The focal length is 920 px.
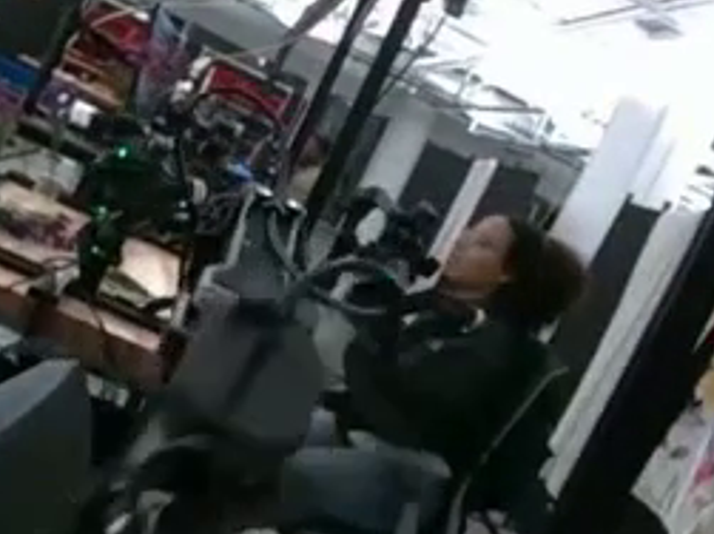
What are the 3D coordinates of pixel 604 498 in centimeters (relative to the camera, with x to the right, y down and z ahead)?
(20.7, 19.4, 78.1)

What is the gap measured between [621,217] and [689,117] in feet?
2.785

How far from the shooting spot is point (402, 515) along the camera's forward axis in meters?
2.182

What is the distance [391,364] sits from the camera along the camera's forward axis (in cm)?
216.5

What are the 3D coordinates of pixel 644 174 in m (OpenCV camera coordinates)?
(1.511, -0.489, 4.880)

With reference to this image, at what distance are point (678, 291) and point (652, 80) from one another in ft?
15.346

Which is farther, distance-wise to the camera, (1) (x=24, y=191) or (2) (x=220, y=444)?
(1) (x=24, y=191)

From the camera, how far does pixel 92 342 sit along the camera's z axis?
1715 mm

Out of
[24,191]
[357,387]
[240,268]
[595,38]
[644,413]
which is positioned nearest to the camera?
[240,268]

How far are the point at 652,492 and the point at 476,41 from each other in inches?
113.50

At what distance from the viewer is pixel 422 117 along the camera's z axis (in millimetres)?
5363

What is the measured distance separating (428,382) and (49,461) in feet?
6.904

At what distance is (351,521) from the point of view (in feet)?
7.080

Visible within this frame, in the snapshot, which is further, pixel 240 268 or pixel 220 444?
pixel 240 268

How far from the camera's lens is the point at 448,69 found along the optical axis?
5343 millimetres

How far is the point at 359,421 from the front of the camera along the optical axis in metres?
2.191

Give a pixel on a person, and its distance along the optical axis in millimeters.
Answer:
(445, 370), 2176 millimeters

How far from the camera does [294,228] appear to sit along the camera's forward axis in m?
0.637
